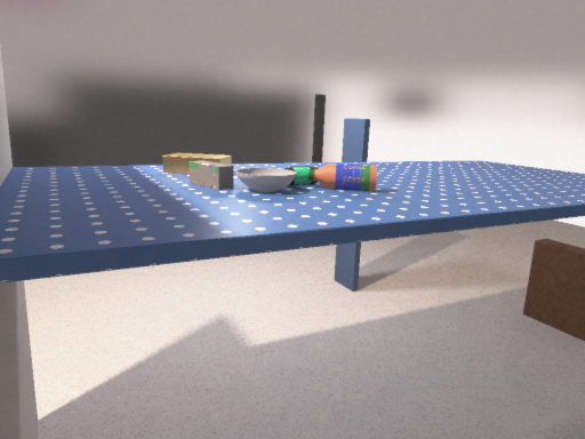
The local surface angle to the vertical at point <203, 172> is 0 deg.
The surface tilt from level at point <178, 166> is 90 deg.
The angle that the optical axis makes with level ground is 13 deg.
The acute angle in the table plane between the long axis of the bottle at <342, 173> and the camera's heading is 84 deg.
